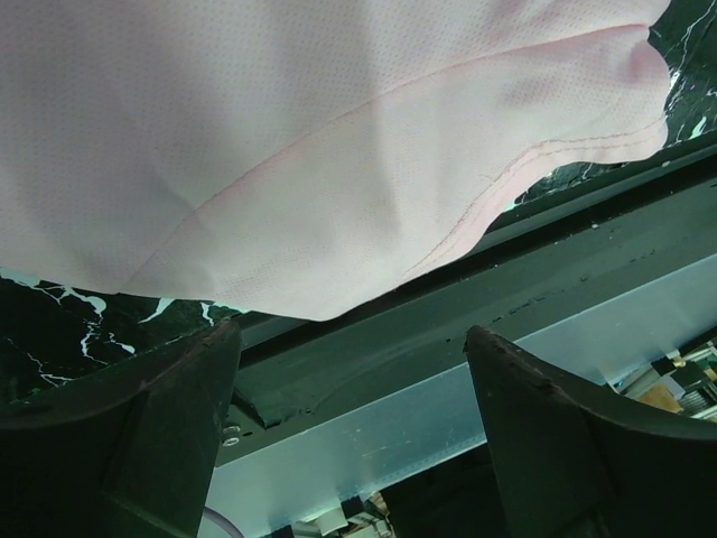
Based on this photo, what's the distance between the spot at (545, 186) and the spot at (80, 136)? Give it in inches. Around 6.9 inches, point to point.
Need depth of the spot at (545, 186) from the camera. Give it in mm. Estimated at 195 millimeters.
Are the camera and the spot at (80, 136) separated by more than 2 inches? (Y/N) Y
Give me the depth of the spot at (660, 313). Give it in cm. Roughly 45.3 centimeters.
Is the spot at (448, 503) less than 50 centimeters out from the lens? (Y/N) N
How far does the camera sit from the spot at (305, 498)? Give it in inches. 20.3 inches from the camera.
